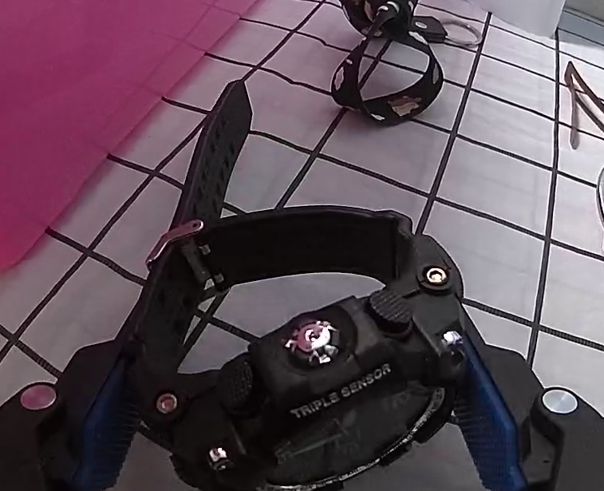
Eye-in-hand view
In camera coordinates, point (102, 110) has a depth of 0.15 m.
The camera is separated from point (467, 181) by 0.18 m.
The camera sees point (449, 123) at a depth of 0.20 m.
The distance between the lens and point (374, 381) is 0.07 m.
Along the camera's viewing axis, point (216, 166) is 0.15 m out.
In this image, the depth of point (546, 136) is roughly 0.20 m.
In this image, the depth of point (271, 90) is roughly 0.20 m.
